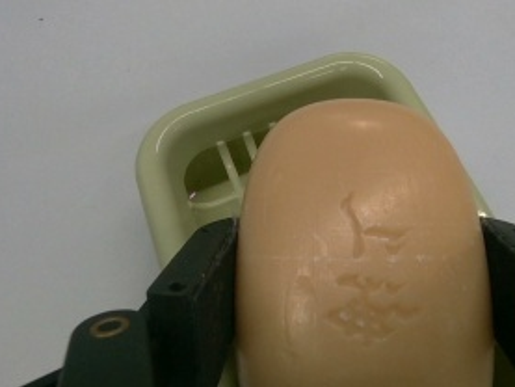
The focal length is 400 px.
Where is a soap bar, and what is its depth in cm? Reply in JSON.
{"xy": [367, 337], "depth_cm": 7.1}
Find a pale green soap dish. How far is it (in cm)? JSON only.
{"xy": [199, 146], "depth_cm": 12.3}
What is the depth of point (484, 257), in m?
0.085
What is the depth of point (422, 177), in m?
0.082
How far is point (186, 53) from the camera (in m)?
0.165
